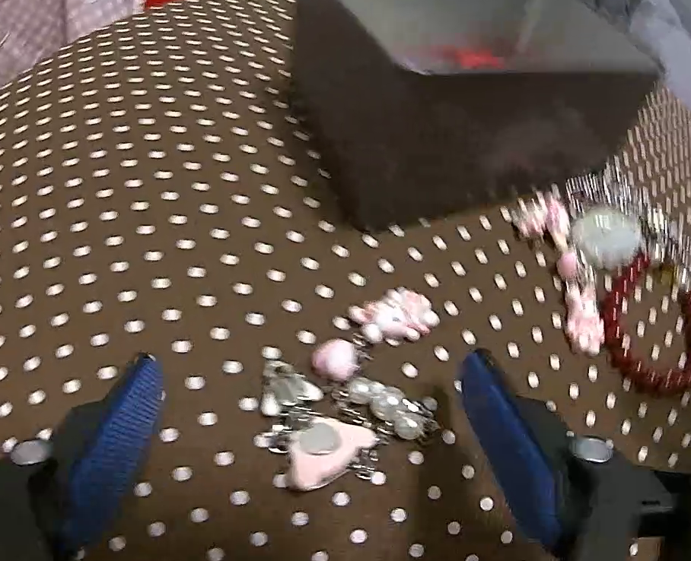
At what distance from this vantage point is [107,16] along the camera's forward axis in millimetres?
635

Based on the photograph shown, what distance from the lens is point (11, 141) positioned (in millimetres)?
164

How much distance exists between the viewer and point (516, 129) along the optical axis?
5.77 inches

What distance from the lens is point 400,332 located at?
0.474ft

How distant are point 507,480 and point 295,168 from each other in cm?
13.5

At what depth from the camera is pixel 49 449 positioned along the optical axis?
0.069 meters

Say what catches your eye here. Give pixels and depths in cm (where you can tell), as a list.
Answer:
- red bead bracelet [656,328]
- pale jade pendant [606,233]: 17.6 cm
- brown dotted tablecloth [127,237]: 14.8 cm
- open grey metal tin [462,123]: 13.3 cm

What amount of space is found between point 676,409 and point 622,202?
0.331 ft

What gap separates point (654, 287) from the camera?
17.4cm

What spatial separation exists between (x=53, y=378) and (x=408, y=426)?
0.341 ft

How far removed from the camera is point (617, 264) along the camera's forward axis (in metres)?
0.173

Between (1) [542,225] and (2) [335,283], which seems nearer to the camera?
(2) [335,283]

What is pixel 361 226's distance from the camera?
16.4cm

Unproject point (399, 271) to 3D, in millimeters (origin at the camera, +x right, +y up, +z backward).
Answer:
(18, 3, -159)

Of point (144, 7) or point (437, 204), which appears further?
point (144, 7)

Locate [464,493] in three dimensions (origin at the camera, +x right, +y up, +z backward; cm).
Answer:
(3.4, -6.0, -12.0)

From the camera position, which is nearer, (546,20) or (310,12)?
(310,12)
